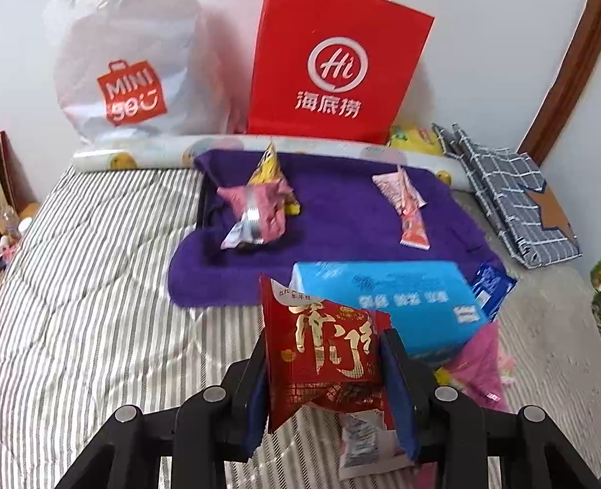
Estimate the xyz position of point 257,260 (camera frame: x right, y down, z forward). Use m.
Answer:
(-0.041, 0.015, 0.290)

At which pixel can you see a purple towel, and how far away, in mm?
(345, 212), 370 mm

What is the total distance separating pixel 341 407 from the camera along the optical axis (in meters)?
0.096

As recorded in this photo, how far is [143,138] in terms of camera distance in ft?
1.175

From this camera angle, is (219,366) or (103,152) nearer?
(219,366)

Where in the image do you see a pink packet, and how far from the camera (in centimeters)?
(406, 202), 37.1 centimeters

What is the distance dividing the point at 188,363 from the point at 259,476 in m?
0.100

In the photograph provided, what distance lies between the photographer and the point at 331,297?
204 millimetres

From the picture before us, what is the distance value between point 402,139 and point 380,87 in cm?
12.0

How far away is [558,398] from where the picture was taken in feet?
0.702

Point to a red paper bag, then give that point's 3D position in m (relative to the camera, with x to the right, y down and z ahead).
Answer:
(335, 64), at (0.043, -0.252, 0.370)

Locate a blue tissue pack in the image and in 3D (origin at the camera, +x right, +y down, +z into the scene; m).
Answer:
(399, 301), at (0.071, 0.041, 0.209)

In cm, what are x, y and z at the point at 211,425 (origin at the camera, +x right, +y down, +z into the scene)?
(-2.3, 4.4, 6.3)

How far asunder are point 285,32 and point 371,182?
9.72 inches

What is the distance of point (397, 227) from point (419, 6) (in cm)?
40.4

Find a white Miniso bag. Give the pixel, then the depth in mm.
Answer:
(132, 64), 284 mm

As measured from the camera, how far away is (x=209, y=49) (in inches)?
13.71

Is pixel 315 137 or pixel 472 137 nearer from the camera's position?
pixel 315 137

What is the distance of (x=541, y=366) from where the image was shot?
0.244 meters

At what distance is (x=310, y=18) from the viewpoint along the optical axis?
1.040 ft

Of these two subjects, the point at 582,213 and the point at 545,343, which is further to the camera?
the point at 582,213

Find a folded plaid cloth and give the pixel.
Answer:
(508, 192)

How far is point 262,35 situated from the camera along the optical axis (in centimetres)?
33.0
